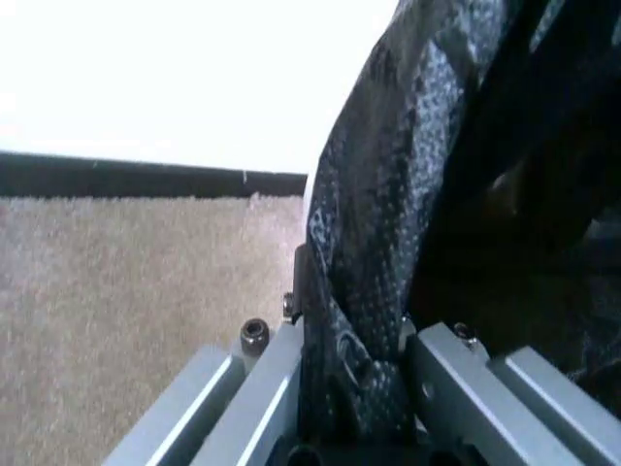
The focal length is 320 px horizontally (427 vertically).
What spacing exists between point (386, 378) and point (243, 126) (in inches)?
17.52

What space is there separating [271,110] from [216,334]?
0.27 metres

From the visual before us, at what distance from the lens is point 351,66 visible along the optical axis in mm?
503

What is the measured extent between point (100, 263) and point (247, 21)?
0.29 meters

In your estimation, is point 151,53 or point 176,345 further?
point 176,345

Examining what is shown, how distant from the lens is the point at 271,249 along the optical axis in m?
0.61

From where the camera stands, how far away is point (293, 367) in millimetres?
80

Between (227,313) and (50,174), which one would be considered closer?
(50,174)

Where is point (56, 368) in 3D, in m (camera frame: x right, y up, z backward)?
(-0.267, -0.106, -0.328)

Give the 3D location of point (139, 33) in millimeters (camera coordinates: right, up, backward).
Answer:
(-173, 153, -316)

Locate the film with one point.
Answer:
(350, 374)

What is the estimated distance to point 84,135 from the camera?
0.37m

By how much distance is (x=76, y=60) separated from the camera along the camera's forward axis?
1.002ft

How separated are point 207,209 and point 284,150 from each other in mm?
159

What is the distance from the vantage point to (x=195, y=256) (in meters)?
0.49

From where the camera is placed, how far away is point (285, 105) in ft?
1.61

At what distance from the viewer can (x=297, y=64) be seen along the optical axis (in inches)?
17.50

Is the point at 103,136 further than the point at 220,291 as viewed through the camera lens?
No
